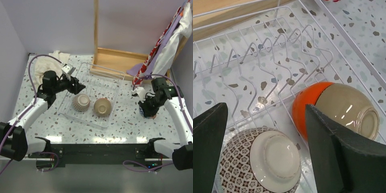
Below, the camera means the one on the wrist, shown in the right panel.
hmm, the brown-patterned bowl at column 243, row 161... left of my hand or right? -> left
